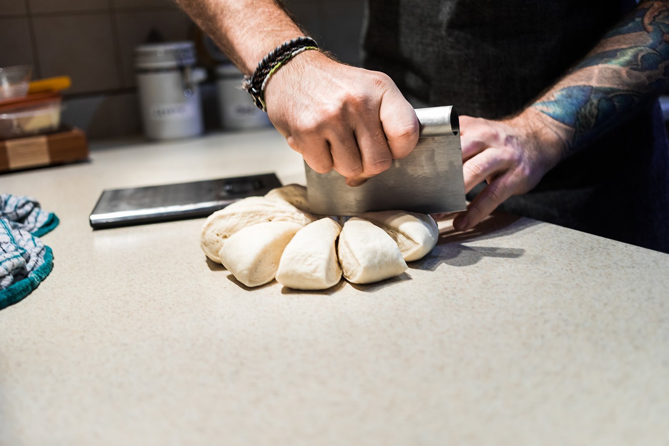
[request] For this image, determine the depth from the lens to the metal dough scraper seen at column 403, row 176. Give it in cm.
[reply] ~74.8cm
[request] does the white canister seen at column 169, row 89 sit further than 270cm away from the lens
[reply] no
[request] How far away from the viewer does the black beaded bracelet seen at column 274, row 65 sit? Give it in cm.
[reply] ~77.4cm
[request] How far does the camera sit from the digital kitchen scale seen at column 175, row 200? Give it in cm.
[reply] ~91.1cm
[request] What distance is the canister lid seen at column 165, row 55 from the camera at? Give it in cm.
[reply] ~135.6cm
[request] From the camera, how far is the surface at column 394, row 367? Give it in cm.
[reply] ~58.2cm
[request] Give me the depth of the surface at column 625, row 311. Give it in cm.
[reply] ~62.4cm
